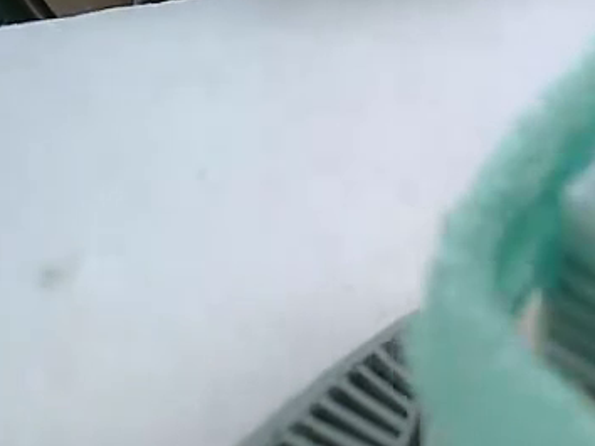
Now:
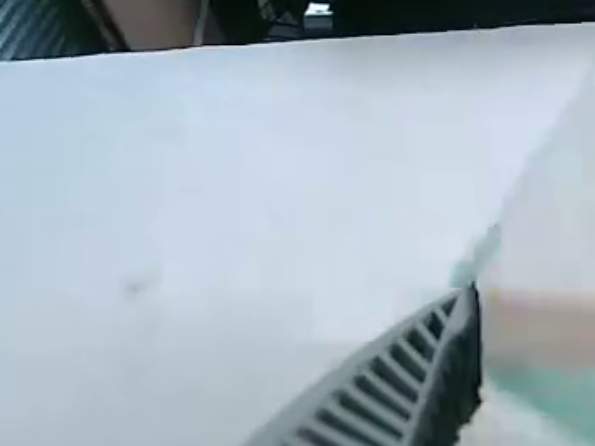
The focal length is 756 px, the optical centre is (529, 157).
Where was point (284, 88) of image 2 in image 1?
[214, 45]
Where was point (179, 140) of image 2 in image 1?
[99, 110]
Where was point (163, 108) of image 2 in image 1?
[81, 76]
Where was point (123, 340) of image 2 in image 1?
[43, 333]
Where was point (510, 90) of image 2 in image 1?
[460, 31]
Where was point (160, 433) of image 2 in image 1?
[86, 432]
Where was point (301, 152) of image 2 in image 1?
[234, 113]
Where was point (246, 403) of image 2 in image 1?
[181, 392]
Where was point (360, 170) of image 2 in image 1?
[300, 129]
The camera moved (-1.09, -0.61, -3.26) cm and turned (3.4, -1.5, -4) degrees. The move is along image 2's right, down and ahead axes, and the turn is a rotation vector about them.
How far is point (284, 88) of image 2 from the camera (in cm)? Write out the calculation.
In image 1: (214, 45)
Lens distortion: small
Without the rotation = (214, 45) rotated by (-3.4, 1.5, 4) degrees = (246, 71)
Shift in x = 246 − 284 = -38 px
Pixels from centre = 246 − 529 = -283 px
Depth = (focal length × move right − pixels from centre × move ahead) ÷ shift = (756 × (-1.09) − (-283) × (-3.26)) ÷ (-38) = (-824.04 − 922.58) ÷ (-38) = -1746.62 ÷ (-38) = 46.0 cm
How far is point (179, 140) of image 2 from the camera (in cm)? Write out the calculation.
In image 1: (99, 110)
Lens distortion: small
Without the rotation = (99, 110) rotated by (-3.4, 1.5, 4) degrees = (129, 127)
Shift in x = 129 − 179 = -50 px
Pixels from centre = 129 − 529 = -400 px
Depth = (focal length × move right − pixels from centre × move ahead) ÷ shift = (756 × (-1.09) − (-400) × (-3.26)) ÷ (-50) = (-824.04 − 1304) ÷ (-50) = -2128.04 ÷ (-50) = 42.6 cm
